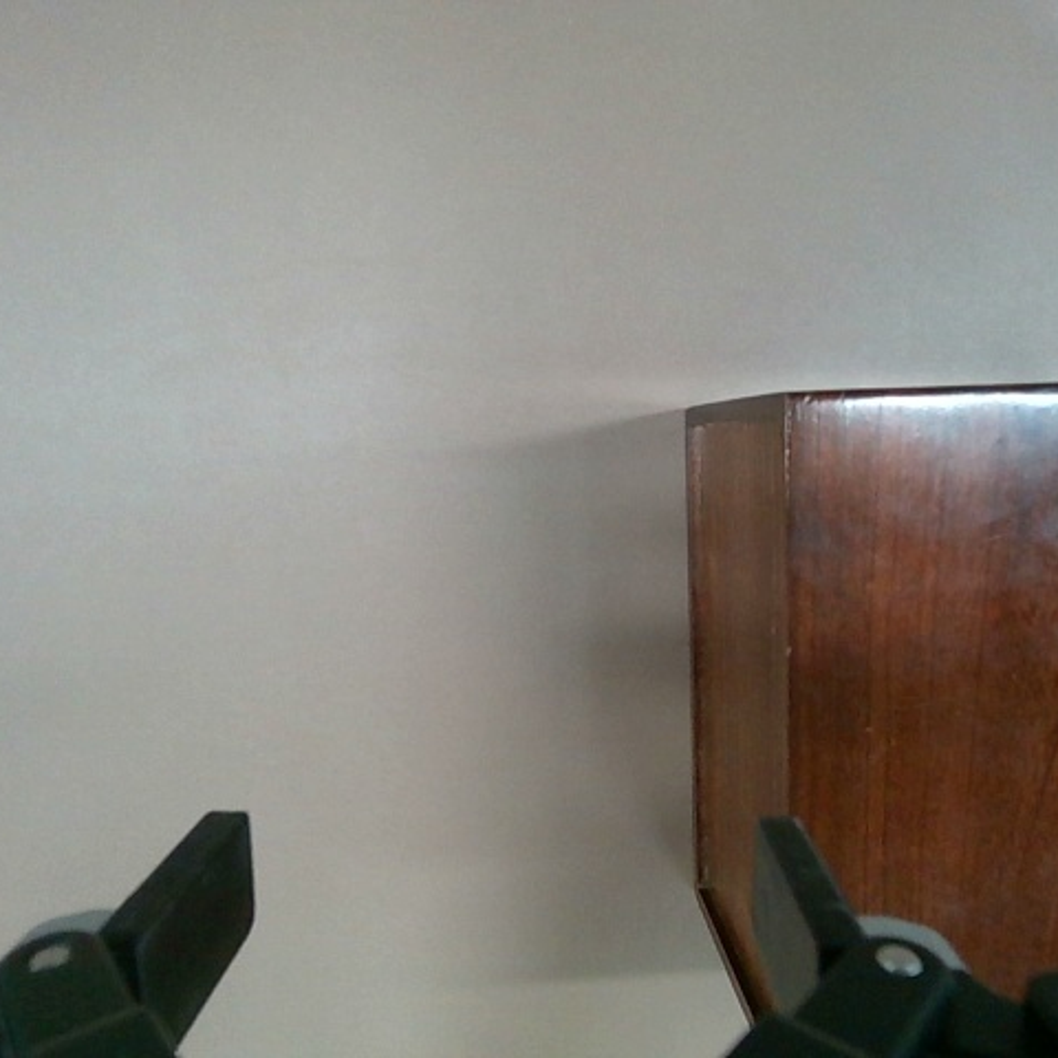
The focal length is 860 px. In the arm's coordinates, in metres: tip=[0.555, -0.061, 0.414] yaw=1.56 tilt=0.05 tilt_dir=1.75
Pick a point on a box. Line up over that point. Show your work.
Box: pixel (1010, 706)
Spot straight below the gripper: (511, 581)
Gap right in the image ≈ 0.226 m
Gap up in the image ≈ -0.037 m
Image right, in the arm's axes = (cos(yaw), sin(yaw)) = (cos(1.56), sin(1.56)) = (0.011, 1.000)
Image up, in the arm's axes = (-sin(yaw), cos(yaw)) = (-1.000, 0.011)
Move = gap right × image right + gap up × image up = 0.226 × (0.011, 1.000) + (-0.037) × (-1.000, 0.011) = (0.039, 0.226) m
Target = tip + move = (0.555, -0.061) + (0.039, 0.226) = (0.594, 0.165) m
Length of the move = √(0.039² + 0.226²) = 0.229 m
Lined up before the move (within 0.02 m)? 0.229 ≥ 0.02, so no
